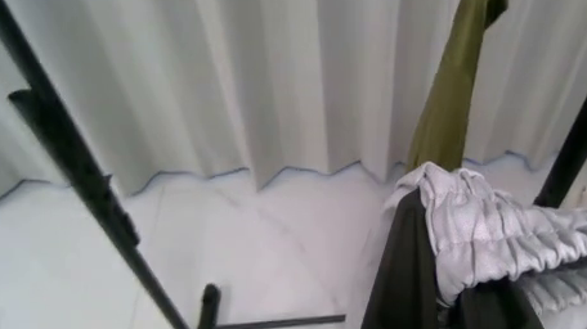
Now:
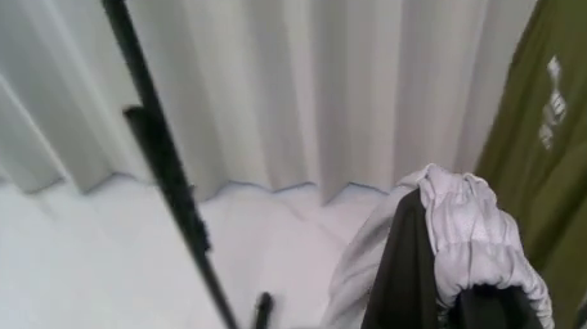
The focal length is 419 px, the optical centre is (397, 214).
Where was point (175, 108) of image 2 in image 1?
[83, 101]
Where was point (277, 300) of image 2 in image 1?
[223, 290]
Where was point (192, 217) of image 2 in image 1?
[112, 209]
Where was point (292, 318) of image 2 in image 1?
[240, 306]
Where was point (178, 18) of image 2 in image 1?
[69, 0]
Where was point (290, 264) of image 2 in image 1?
[232, 252]
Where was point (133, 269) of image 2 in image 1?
[59, 278]
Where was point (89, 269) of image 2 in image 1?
[6, 284]
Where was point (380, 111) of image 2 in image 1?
[307, 86]
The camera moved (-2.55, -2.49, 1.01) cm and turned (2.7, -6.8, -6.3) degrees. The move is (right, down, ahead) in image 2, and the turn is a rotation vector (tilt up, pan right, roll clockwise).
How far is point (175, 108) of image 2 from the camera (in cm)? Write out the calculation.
Same point in image 1: (83, 101)
Lens distortion: small
Corrected for the turn = (83, 101) rotated by (-2.7, 6.8, 6.3) degrees = (169, 101)
Shift in y = 101 − 108 = -7 px, too small to triangulate
Estimated depth ≈ 115.1 cm
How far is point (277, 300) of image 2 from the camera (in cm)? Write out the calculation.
Same point in image 1: (223, 290)
Lens distortion: small
Corrected for the turn = (223, 290) rotated by (-2.7, 6.8, 6.3) degrees = (270, 291)
Shift in y = 291 − 300 = -9 px, too small to triangulate
Estimated depth ≈ 115.0 cm
